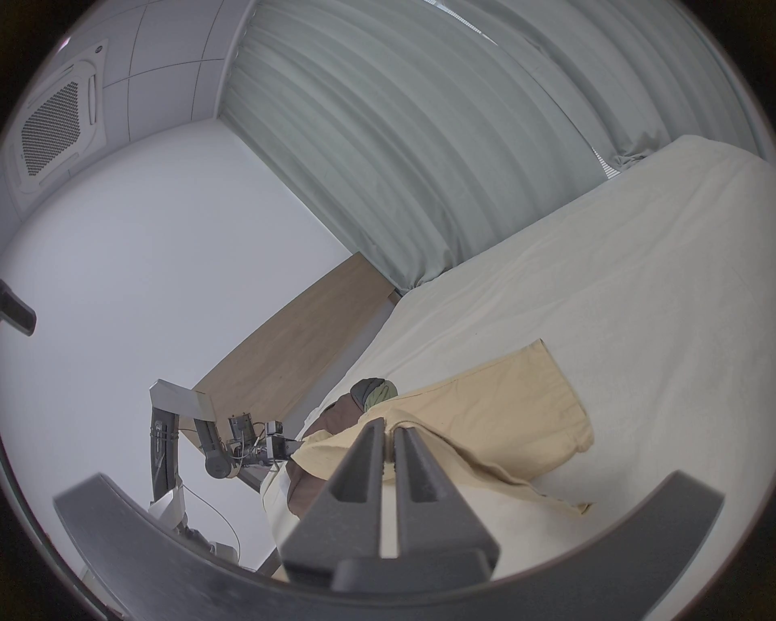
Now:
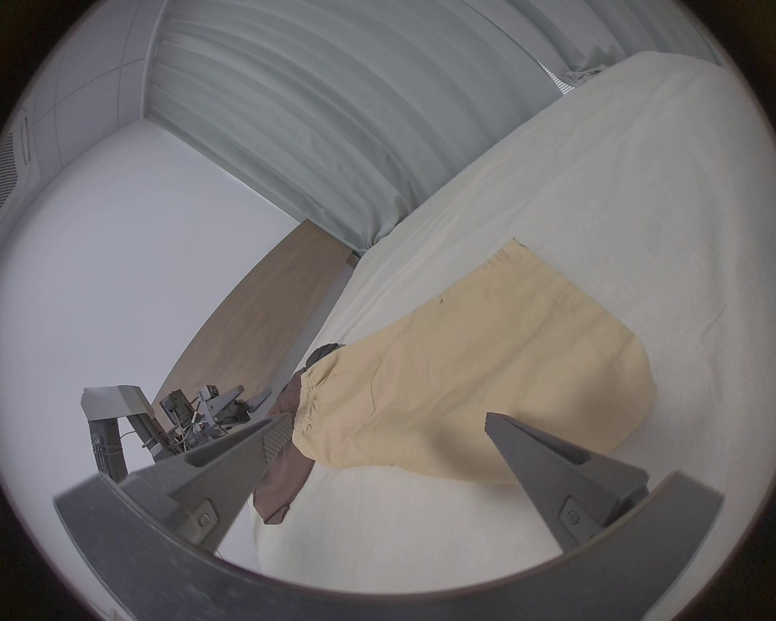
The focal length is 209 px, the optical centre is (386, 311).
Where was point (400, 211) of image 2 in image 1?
[446, 263]
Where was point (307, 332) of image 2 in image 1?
[346, 356]
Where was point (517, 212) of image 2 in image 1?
[549, 312]
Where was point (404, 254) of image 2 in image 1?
[450, 312]
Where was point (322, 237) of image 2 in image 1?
[370, 271]
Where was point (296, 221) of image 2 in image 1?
[348, 251]
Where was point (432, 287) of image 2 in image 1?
[475, 356]
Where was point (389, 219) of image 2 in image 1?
[435, 267]
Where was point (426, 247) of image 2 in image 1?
[471, 314]
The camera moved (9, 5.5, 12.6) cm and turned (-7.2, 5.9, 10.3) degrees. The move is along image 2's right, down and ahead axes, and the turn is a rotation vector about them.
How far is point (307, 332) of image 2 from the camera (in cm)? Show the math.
Same point in image 1: (346, 356)
Lens distortion: small
With the camera's turn undone = (346, 356) rotated by (7.2, -5.9, -10.3) degrees = (331, 338)
Shift in x = 331 − 307 = 24 px
Pixels from centre = 331 − 386 = -55 px
Depth = (focal length × move right − pixels from centre × move ahead) / shift = (209 × 9 − (-55) × 12.6) / 24 = (1881 − (-693)) / 24 = 2574 / 24 = 107.2 cm
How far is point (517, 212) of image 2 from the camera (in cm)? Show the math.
Same point in image 1: (549, 312)
Lens distortion: too large to triangulate
Estimated depth ≈ 29.4 cm
